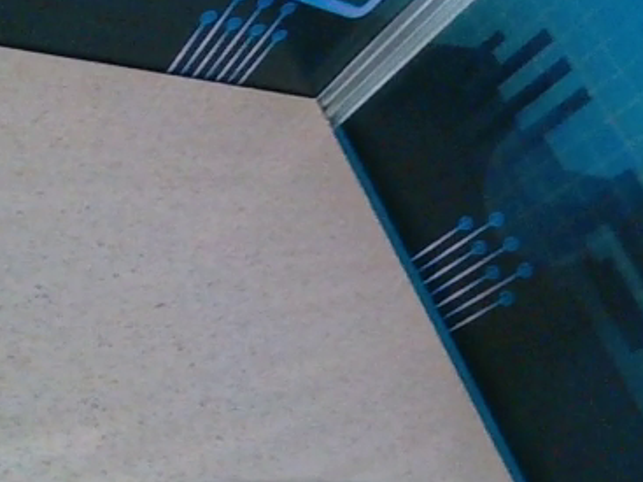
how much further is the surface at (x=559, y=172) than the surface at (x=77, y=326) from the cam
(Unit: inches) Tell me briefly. 10.6 in more distance.
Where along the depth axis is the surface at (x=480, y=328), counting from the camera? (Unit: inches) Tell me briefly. Somewhere near 34.8 in.
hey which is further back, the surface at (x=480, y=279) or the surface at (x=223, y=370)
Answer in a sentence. I think the surface at (x=480, y=279).
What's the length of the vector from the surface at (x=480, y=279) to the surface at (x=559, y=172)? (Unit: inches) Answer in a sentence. It's about 6.5 in.
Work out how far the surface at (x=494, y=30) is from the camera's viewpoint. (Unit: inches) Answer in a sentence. That's 33.6 in.
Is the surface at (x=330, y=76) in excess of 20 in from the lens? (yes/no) Yes
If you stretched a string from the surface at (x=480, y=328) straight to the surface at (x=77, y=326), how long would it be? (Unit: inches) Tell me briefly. Just about 20.9 in.
